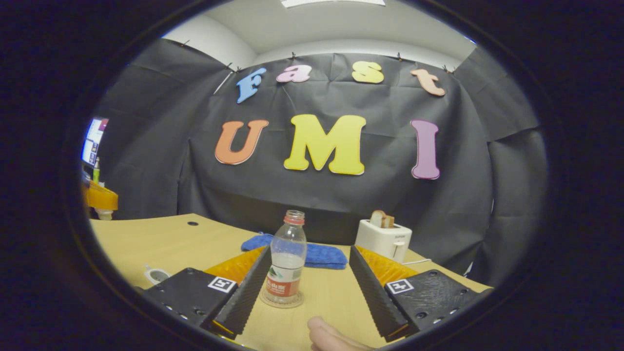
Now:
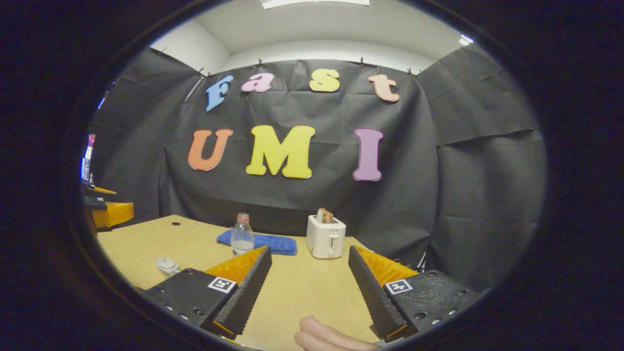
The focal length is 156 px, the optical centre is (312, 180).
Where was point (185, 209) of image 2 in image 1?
[208, 209]
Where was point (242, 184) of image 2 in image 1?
[279, 180]
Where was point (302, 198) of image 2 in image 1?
[353, 198]
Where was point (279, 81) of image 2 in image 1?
[318, 72]
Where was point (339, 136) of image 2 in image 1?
[392, 128]
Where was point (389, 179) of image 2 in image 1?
[445, 178]
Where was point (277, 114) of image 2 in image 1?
[320, 104]
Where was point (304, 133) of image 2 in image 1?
[354, 123]
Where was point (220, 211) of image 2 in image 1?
[251, 212]
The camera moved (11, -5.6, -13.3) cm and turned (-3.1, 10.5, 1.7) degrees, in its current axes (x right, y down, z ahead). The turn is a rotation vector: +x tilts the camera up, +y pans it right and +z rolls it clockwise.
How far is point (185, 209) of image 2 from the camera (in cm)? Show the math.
In image 1: (208, 209)
Lens distortion: too large to triangulate
Depth ≈ 84.2 cm
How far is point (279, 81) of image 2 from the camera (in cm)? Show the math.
In image 1: (318, 72)
Lens distortion: too large to triangulate
Depth ≈ 89.1 cm
